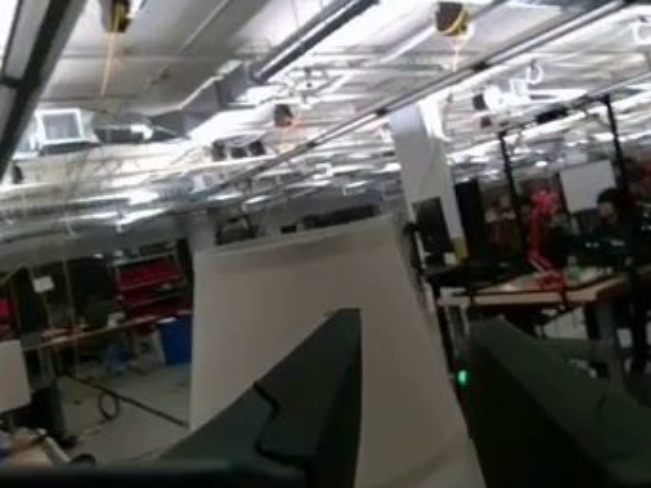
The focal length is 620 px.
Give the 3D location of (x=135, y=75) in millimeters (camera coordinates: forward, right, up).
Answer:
(4747, -1438, 1290)

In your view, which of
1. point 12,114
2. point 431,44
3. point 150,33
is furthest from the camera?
point 431,44

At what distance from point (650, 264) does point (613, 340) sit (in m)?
0.535

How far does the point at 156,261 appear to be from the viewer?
18.426ft

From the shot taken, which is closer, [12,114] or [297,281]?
[297,281]

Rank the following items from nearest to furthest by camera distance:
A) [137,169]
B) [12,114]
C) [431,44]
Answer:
[12,114]
[431,44]
[137,169]

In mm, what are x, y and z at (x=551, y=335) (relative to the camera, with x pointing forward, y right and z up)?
(3686, 1380, -554)

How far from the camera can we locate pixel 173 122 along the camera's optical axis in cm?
538.0

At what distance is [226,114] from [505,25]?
2507 millimetres

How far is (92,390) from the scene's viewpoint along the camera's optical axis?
5.442 metres

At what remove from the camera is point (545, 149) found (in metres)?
4.863

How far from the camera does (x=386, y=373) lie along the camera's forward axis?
478 mm

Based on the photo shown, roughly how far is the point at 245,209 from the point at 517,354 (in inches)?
228.38

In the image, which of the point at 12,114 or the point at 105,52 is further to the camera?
the point at 105,52

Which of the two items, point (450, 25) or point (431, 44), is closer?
point (450, 25)

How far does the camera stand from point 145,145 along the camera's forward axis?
5506 millimetres

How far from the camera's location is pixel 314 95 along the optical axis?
17.534 ft

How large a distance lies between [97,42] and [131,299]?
2.275 m

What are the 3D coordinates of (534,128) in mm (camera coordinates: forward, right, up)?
(4930, 1716, 950)

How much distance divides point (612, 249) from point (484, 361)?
3691 millimetres

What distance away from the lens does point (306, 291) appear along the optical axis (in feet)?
1.525

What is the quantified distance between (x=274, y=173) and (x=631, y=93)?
328.8 centimetres

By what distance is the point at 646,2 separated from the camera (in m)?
4.254
